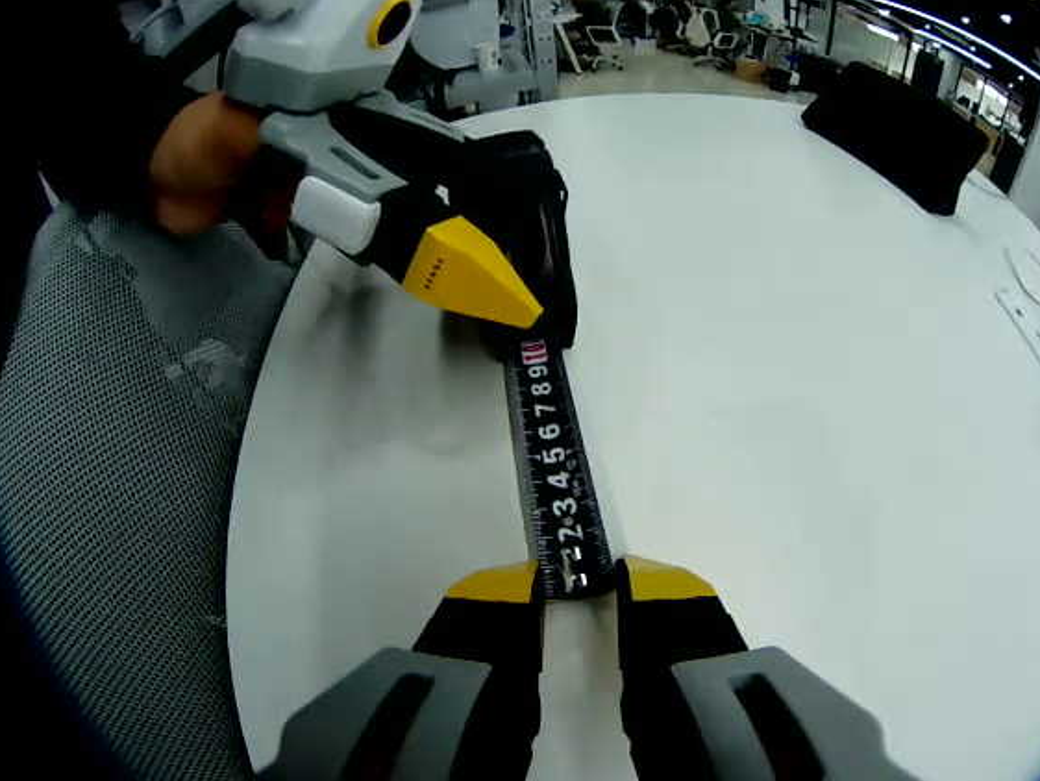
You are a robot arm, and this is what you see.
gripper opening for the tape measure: 1.0 inches
